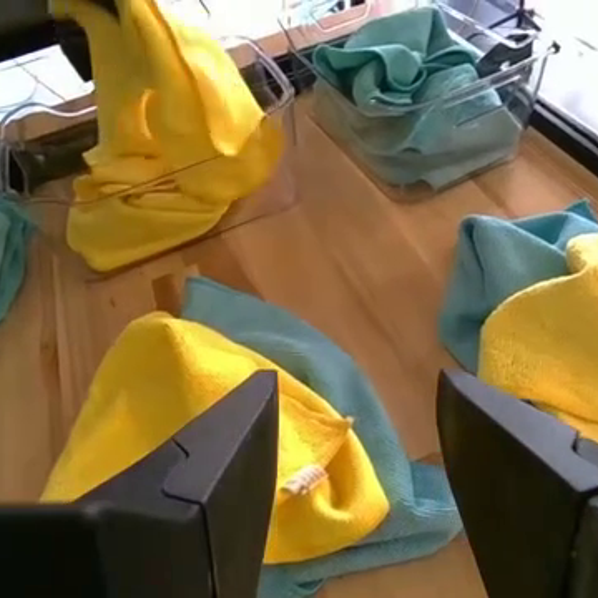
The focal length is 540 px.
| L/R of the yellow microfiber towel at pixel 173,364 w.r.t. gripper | left |
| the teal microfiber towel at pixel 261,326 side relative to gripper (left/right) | left |
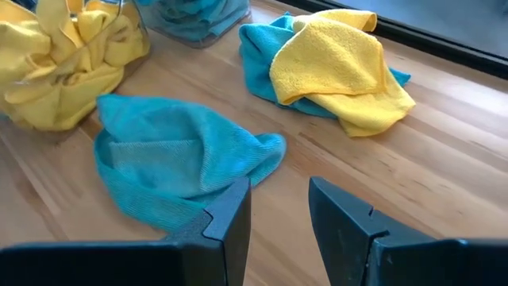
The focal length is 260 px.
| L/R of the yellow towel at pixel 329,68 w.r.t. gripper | right |
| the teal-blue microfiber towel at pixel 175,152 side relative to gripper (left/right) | left |
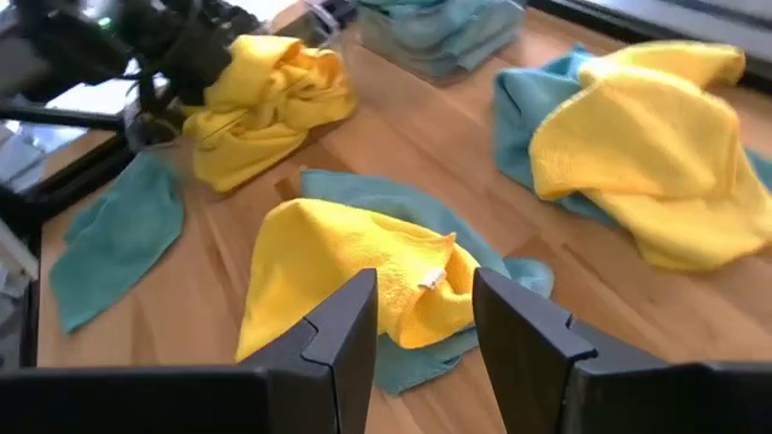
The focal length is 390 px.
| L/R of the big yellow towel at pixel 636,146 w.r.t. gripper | right |
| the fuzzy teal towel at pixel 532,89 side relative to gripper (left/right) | right |
